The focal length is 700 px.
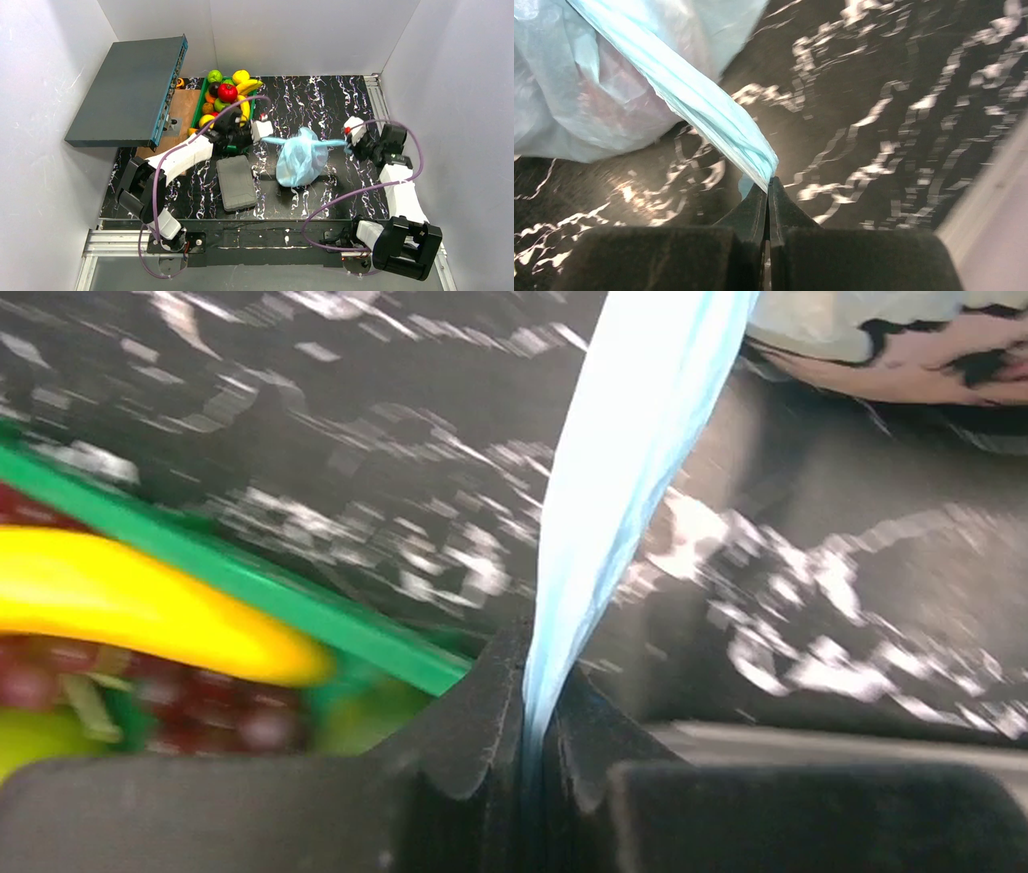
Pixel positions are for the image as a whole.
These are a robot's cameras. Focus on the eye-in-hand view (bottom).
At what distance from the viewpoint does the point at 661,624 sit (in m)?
0.25

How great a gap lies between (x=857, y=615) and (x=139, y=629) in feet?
0.81

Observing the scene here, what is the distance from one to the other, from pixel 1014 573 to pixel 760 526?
8.0 cm

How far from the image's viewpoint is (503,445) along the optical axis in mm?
266

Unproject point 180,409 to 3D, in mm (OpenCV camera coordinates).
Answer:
(-150, -78, 314)

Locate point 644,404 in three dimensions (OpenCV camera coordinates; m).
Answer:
(0.018, -0.025, 0.095)

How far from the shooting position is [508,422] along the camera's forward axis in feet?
0.87

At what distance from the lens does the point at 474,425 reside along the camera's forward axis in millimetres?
269

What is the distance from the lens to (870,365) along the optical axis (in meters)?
0.17

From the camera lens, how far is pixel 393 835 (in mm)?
36

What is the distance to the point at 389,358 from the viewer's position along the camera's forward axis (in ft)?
0.92

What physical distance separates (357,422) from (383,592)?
0.232ft

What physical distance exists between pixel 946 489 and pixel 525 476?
144 mm

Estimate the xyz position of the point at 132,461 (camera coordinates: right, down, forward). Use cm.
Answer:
(-17.6, -5.6, 32.4)

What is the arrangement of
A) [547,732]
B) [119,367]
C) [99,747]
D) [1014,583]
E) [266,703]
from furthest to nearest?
1. [119,367]
2. [99,747]
3. [266,703]
4. [1014,583]
5. [547,732]

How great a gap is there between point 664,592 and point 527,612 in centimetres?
5.3

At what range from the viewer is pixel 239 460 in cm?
30.5

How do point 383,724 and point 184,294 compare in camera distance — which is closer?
point 383,724

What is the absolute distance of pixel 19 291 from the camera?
0.34 m

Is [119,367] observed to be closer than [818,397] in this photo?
No

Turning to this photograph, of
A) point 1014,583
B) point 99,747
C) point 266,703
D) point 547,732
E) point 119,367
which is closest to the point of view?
point 547,732

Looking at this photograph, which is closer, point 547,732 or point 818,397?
point 547,732

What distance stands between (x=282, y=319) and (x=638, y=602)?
192 millimetres
